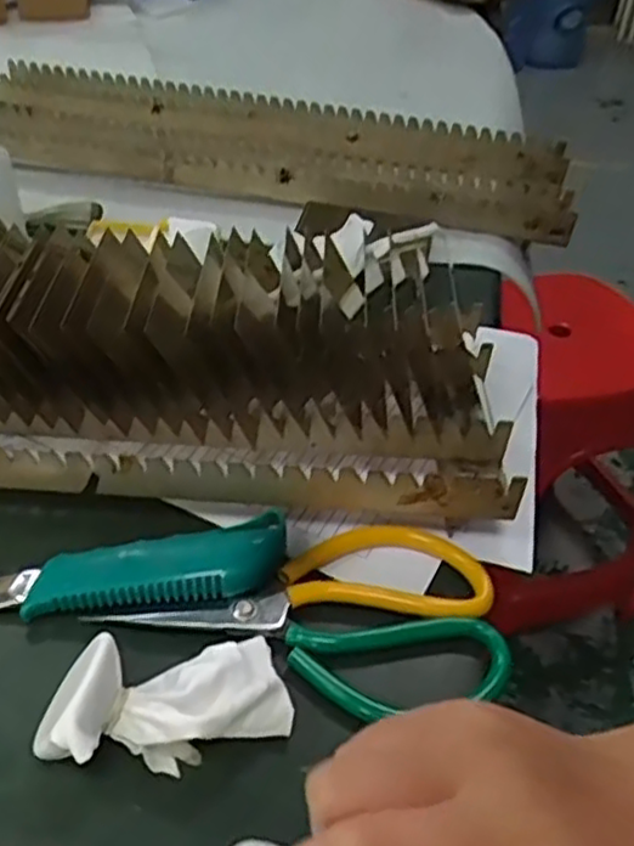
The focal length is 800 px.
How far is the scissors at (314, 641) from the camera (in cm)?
37.5
